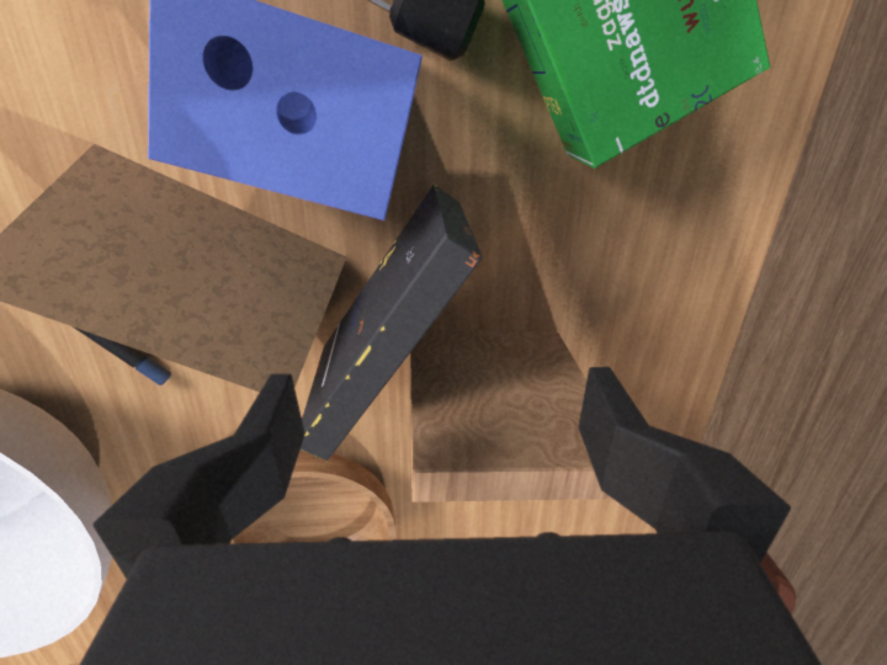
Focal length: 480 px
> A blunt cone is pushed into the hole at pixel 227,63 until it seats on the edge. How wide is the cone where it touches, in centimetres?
Approx. 1.3 centimetres.
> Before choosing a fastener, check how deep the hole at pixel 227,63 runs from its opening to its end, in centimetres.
Approx. 1.1 centimetres.
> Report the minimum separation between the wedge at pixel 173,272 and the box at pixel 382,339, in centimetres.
Approx. 0.9 centimetres.
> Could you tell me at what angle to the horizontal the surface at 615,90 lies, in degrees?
Approx. 0 deg.
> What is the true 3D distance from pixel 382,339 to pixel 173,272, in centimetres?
Approx. 8.7 centimetres.
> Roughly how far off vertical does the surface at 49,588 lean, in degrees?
Approx. 30 deg.
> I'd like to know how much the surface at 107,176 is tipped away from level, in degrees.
Approx. 62 deg.
